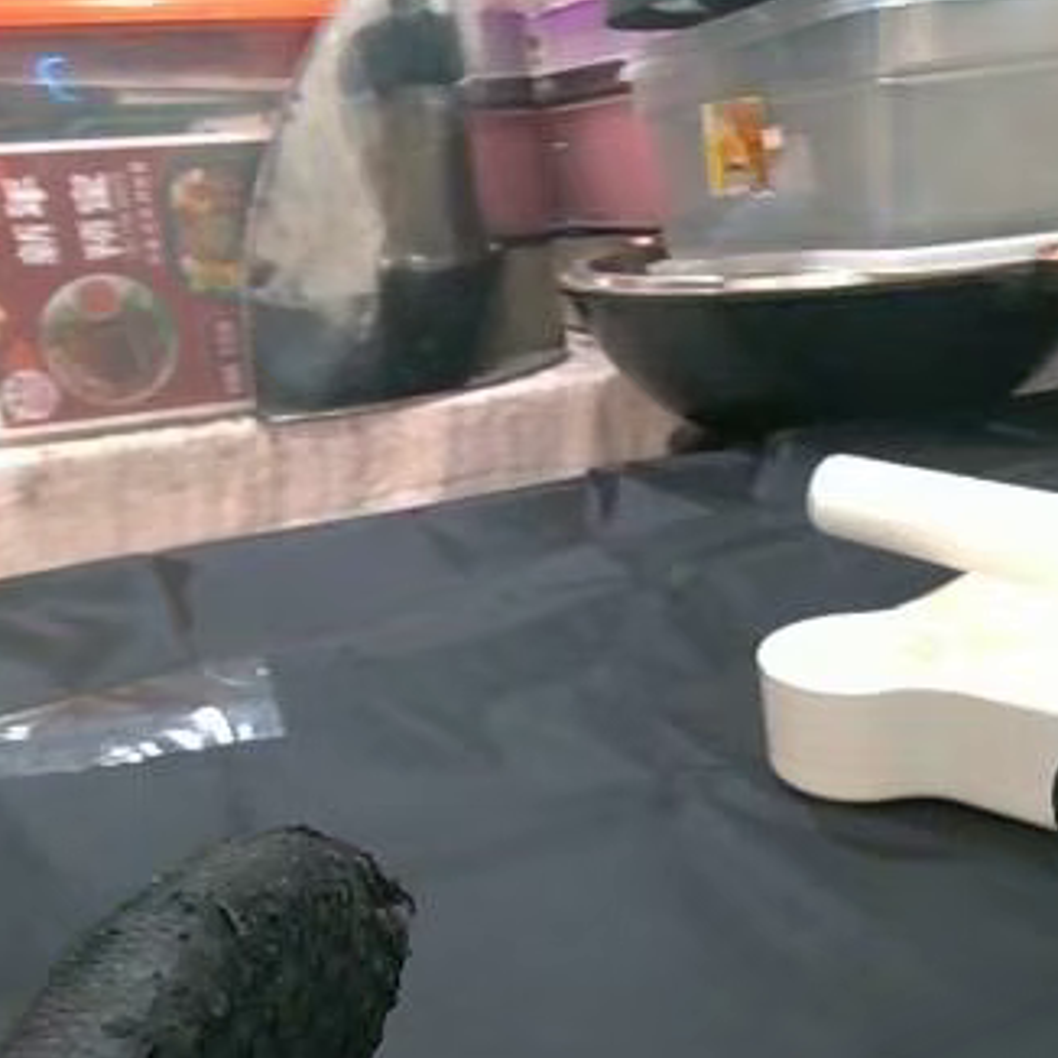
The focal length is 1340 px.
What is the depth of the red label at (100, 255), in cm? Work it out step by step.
Real size ≈ 18.5 cm
Endpoints: (95, 143), (109, 421)
Apparent size = √((109 − 95)² + (421 − 143)²) = 278 px
Distance from the camera = focal length × real size ÷ apparent size = 1340 × 18.5 ÷ 278 = 89.2 cm
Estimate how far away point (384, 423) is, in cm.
100.7
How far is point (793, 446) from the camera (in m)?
0.713
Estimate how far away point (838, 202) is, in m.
0.738
